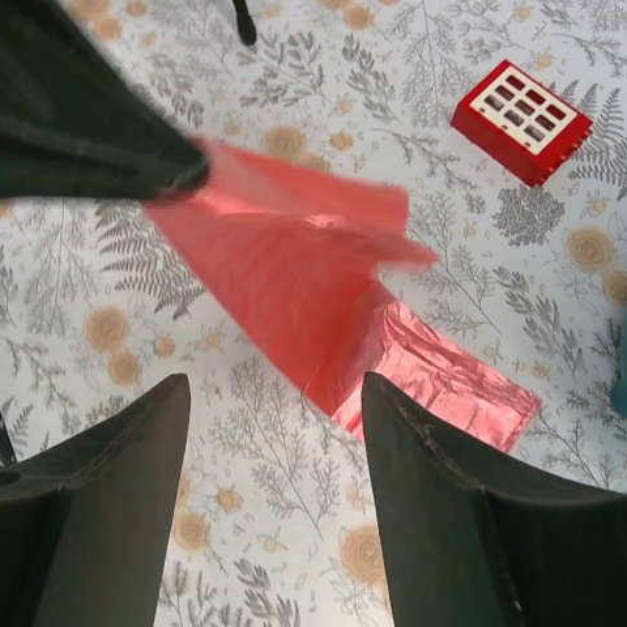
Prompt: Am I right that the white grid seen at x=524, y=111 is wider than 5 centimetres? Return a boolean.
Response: true

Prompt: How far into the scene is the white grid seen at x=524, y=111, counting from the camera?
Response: Estimated at 43.8 centimetres.

